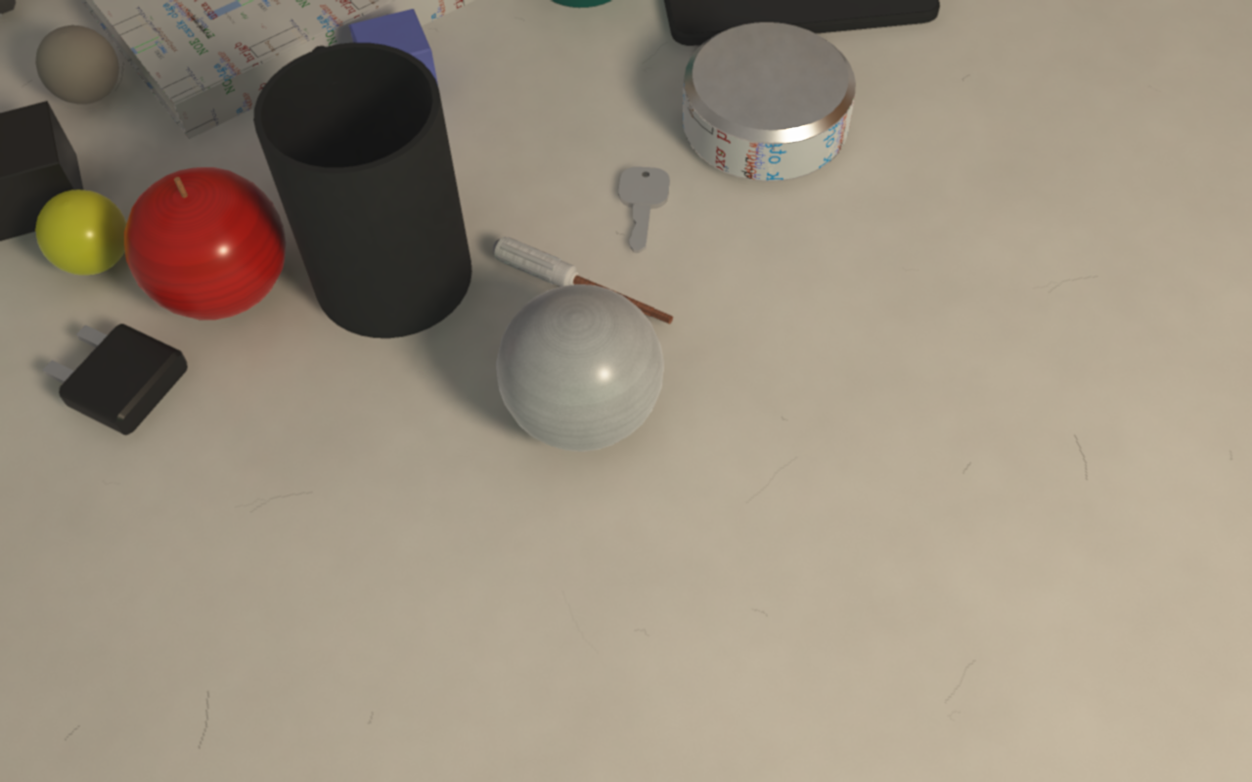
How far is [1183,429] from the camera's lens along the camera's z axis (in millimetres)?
537

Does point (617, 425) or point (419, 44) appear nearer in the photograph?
point (617, 425)

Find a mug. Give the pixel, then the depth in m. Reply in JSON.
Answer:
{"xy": [377, 212], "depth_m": 0.502}

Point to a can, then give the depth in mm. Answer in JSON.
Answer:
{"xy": [768, 102], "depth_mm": 602}

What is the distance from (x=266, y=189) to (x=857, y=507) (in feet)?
1.09

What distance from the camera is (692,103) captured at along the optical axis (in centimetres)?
60.8

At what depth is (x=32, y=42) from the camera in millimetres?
687

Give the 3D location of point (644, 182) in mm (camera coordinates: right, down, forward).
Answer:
(9, -104, 617)

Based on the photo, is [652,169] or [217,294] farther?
[652,169]

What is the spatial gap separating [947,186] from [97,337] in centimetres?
41.0

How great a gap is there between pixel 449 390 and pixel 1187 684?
324 millimetres

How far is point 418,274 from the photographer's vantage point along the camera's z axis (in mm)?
541

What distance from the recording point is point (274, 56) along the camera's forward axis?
0.64 metres

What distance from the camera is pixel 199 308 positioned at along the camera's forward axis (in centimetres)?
54.6

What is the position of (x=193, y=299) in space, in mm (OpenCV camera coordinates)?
(-188, -40, 540)

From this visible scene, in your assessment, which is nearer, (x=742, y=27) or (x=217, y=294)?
(x=217, y=294)

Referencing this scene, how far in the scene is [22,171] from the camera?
22.82 inches

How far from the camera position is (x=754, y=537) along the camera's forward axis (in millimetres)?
512

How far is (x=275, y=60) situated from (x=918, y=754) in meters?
0.46
